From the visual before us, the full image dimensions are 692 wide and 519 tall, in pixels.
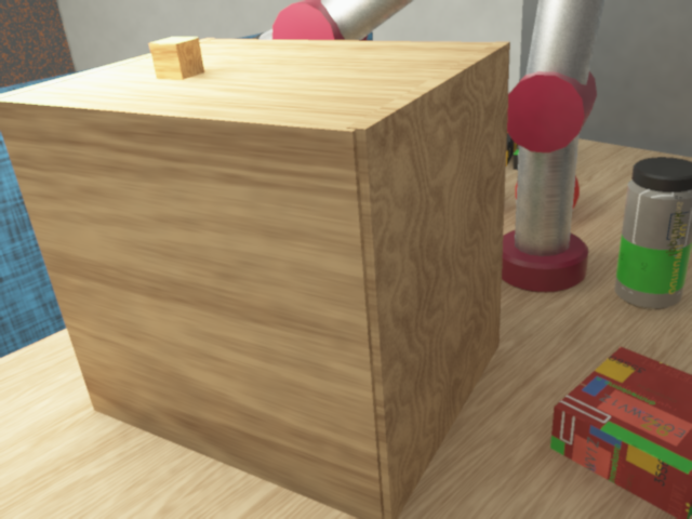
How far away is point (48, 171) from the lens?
0.45 metres

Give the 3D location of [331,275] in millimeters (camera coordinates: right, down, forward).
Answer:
(-8, 9, 359)

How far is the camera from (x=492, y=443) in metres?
0.50

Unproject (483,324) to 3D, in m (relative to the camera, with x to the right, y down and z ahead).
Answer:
(0.118, 0.056, 0.553)

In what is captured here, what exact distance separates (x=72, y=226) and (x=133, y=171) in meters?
0.09

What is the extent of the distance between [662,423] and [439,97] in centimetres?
27.3

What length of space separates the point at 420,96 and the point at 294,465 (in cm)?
26.8

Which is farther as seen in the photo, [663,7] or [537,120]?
[663,7]

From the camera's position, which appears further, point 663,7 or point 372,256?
point 663,7

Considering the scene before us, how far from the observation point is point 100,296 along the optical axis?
48.8 centimetres

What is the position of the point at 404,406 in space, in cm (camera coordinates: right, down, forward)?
(3.8, 9.6, 42.1)

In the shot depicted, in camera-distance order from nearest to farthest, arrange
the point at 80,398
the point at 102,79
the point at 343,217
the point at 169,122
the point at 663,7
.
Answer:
the point at 343,217 → the point at 169,122 → the point at 102,79 → the point at 80,398 → the point at 663,7

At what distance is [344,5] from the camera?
0.65 meters

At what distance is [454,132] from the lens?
41.5 centimetres

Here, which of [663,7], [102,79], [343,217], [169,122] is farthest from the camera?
[663,7]

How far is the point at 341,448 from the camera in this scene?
42.3 cm

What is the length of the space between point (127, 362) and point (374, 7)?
408 millimetres

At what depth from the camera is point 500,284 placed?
0.58m

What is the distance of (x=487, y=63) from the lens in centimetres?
44.7

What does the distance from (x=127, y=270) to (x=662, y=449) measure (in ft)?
1.25

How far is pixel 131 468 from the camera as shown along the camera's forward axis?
1.665ft

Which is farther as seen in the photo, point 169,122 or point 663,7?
point 663,7

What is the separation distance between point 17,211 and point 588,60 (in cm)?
81.9
